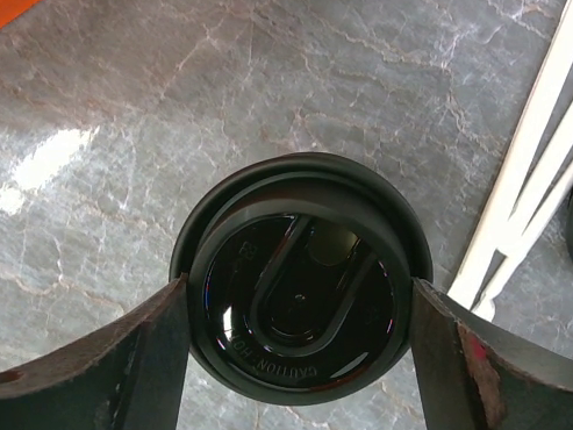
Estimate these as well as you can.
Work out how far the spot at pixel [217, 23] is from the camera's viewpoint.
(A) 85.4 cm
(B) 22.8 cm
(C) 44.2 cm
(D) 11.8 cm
B
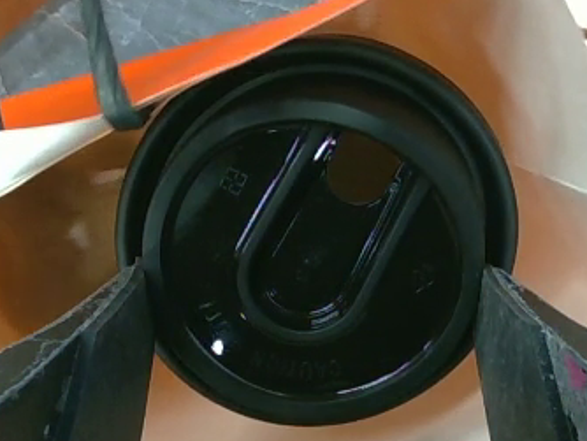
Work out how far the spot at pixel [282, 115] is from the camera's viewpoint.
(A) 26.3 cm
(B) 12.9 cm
B
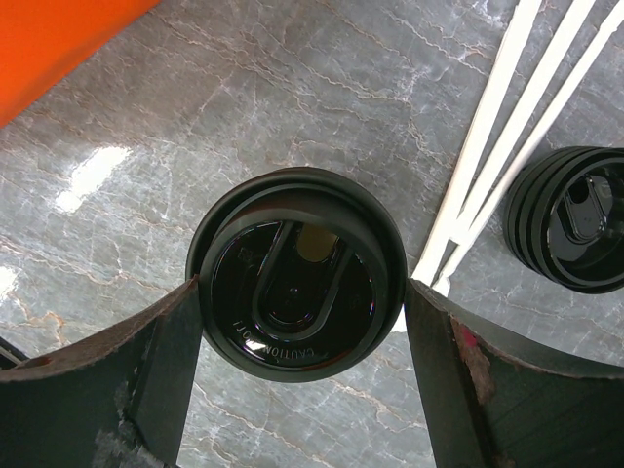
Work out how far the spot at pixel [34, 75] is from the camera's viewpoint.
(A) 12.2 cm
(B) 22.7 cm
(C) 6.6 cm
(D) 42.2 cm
B
